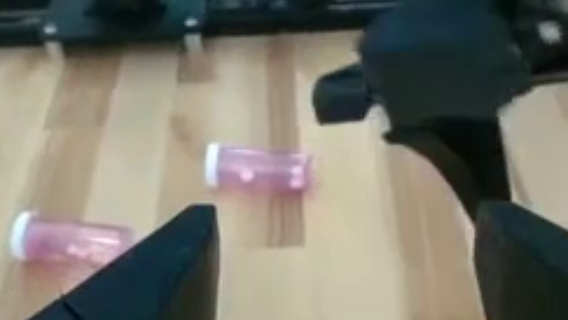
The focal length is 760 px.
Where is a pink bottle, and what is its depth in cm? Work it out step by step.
Location: (272, 171)
Endpoints: (204, 164), (308, 173)
Apparent size = sqrt((308 - 204)^2 + (173 - 164)^2) = 104 px
True size: about 6.3 cm
Depth = focal length * true size / apparent size = 760 * 6.3 / 104 = 46.0 cm
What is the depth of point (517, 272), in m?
0.091
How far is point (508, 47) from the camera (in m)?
0.234
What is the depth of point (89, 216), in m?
0.454
